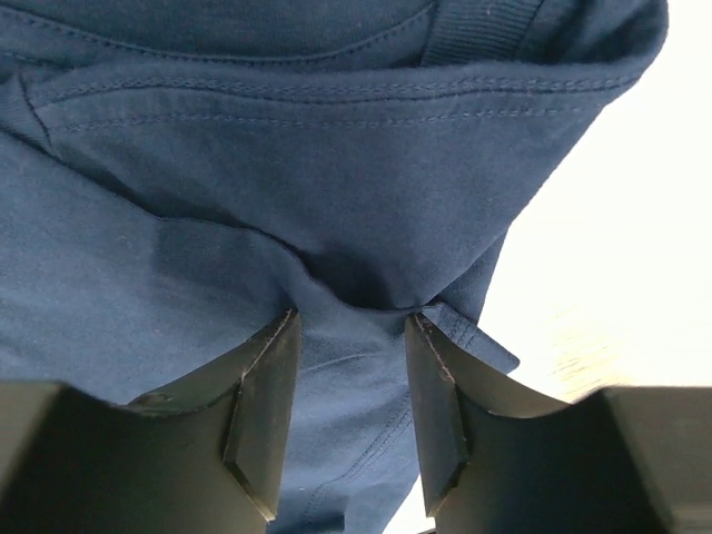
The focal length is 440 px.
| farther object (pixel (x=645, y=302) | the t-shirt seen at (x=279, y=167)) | pixel (x=645, y=302) |
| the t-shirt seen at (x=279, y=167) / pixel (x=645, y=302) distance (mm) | 153 |
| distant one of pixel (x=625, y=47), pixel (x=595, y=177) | pixel (x=595, y=177) |
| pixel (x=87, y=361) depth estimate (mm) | 143 |
